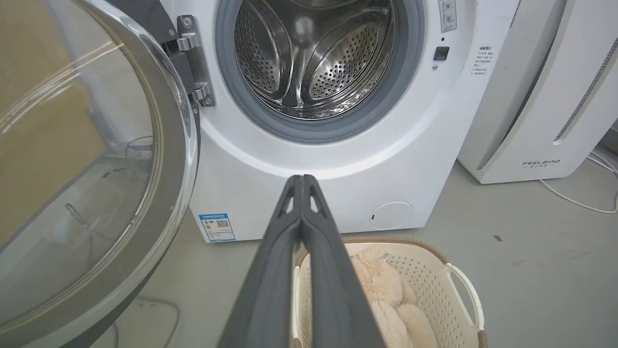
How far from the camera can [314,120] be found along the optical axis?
49.2cm

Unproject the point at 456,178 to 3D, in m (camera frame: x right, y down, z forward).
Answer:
(0.564, 0.040, 0.868)

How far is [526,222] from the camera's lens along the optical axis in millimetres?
695

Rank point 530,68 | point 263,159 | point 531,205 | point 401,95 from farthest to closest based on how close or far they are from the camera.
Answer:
point 531,205 > point 530,68 > point 263,159 > point 401,95

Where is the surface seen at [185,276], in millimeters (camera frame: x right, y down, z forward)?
(-308, 279, 599)

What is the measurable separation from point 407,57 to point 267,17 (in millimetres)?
452

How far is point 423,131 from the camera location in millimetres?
466

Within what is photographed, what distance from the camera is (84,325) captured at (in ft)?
0.650

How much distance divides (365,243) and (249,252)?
0.325 metres

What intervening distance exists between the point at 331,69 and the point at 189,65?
0.505 metres

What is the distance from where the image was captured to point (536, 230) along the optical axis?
66.9 centimetres

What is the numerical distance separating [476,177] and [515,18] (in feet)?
1.651

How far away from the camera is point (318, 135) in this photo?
19.08 inches

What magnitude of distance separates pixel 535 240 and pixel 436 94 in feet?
1.903

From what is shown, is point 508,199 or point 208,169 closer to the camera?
point 208,169

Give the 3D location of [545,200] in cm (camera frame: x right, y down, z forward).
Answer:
(81.9, 11.2, 75.8)

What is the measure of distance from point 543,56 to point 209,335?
1.046m

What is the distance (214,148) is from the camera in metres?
0.462

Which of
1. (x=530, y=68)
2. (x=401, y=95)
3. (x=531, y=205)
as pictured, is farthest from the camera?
(x=531, y=205)

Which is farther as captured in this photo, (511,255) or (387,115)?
(511,255)

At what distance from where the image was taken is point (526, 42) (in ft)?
1.942

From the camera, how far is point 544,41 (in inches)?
21.54

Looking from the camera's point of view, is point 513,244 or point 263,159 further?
point 513,244
